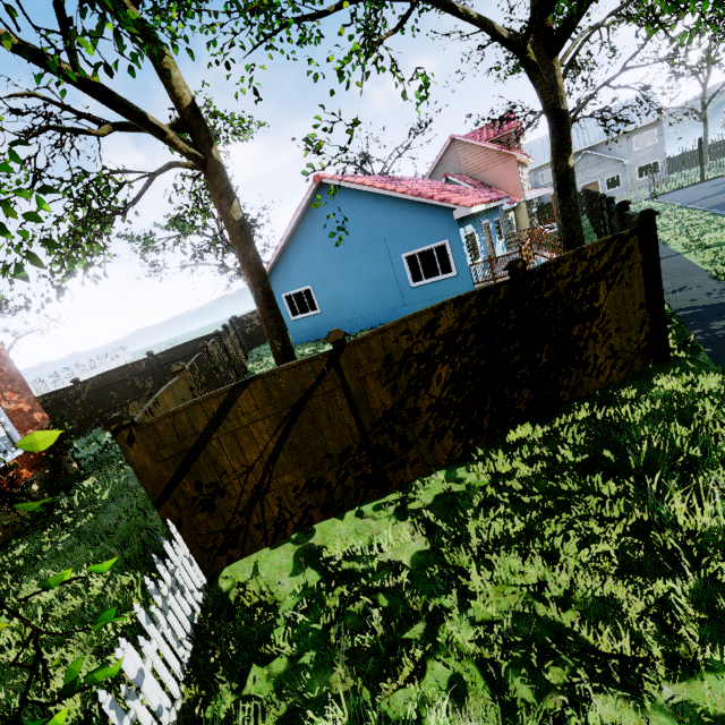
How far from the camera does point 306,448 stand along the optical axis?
5.05 meters

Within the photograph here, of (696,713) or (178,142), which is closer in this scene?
(696,713)

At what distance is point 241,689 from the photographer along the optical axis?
3424 millimetres

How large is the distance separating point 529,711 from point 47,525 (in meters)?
9.93

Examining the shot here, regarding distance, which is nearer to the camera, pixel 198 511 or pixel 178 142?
pixel 198 511

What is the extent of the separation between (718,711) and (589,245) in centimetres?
533

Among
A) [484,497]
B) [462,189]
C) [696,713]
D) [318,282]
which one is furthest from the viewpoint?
[462,189]

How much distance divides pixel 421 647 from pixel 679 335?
760cm

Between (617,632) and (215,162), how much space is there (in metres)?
8.71

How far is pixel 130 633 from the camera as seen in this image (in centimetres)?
418

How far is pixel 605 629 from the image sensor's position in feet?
9.70

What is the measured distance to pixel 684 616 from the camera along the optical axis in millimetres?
2781

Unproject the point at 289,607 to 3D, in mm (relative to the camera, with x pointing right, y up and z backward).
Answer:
(-809, -2714, -4012)

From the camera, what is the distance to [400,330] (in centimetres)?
507

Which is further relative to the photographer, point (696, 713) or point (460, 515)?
point (460, 515)

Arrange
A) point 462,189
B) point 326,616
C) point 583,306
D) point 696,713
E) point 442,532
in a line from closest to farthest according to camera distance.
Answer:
point 696,713
point 326,616
point 442,532
point 583,306
point 462,189

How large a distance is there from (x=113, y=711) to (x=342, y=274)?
15.6 metres

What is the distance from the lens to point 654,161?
124 ft

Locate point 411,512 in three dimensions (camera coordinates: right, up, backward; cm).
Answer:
(69, -209, -505)

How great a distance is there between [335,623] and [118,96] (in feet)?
26.6

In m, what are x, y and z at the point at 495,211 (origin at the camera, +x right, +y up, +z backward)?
(7.53, 8.56, -20.52)

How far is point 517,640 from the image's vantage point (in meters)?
3.08

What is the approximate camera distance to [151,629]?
3.39 m
